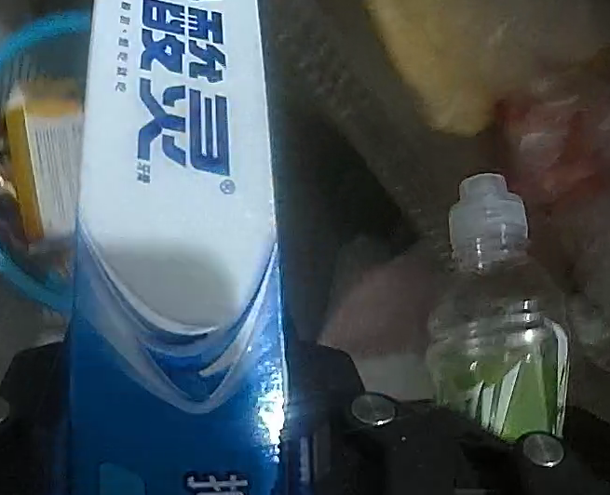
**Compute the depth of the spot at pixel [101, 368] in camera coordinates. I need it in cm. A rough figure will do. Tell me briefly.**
Its depth is about 8 centimeters.

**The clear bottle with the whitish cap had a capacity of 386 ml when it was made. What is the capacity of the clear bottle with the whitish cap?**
386 ml

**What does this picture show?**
It shows a close view of a blue and white box with Chinese characters by a dark gripper, with a clear plastic bottle to the right and a small yellow and white box to the left.

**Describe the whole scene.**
A blue and white box with large blue Chinese characters is held up close to the camera, between dark gripper parts. To its right is a clear plastic bottle with a whitish cap and a green label, and to its left are a yellow and white box and a curved blue rim. The background is dim and blurry, with yellowish and reddish shapes at the upper right.

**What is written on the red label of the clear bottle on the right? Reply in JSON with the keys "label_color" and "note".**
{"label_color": "green", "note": "The label on the clear bottle is green and white, not red, and no writing on it can be made out."}

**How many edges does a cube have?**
A cube has 12 edges.

